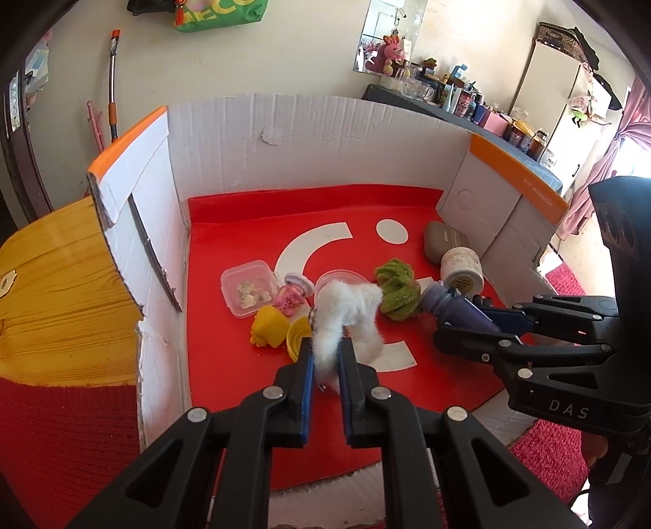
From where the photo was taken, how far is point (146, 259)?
0.103 m

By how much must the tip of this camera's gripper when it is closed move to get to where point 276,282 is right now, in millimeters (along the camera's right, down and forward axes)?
(-32, -35, 27)

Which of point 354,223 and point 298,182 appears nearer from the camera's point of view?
point 298,182

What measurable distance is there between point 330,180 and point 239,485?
216 millimetres

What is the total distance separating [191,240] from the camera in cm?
18.0

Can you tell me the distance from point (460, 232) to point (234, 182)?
21.3 cm

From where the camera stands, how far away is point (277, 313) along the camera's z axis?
137 mm

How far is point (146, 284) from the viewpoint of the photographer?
0.099 metres

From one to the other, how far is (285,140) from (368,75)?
1169mm

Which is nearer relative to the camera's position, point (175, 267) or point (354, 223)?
point (175, 267)

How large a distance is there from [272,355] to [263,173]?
13.8 centimetres

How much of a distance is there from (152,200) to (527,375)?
201mm

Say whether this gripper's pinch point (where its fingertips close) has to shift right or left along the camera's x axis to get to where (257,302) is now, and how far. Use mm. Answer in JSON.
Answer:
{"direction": "left", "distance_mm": 40}

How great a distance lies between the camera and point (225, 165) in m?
0.165

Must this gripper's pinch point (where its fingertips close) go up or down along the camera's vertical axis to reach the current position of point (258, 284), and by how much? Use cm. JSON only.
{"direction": "up", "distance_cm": 3.3}

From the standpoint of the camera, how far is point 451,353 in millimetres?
136

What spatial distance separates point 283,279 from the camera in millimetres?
173

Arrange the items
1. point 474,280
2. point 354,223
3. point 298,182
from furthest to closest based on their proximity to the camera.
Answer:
point 354,223 > point 298,182 > point 474,280

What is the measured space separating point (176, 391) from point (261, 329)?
6.0cm

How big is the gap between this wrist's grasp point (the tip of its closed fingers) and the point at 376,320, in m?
0.049

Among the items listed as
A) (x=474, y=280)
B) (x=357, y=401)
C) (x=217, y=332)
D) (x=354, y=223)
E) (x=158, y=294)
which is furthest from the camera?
(x=354, y=223)

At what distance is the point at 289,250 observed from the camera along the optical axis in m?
0.192

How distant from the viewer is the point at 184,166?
15.0 cm

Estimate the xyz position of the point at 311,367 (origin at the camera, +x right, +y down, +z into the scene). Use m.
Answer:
(-0.006, 0.034, 0.097)

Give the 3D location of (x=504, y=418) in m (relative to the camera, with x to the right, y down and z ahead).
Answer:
(0.103, 0.078, 0.100)

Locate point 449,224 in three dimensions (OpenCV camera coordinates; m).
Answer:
(0.142, -0.066, 0.257)
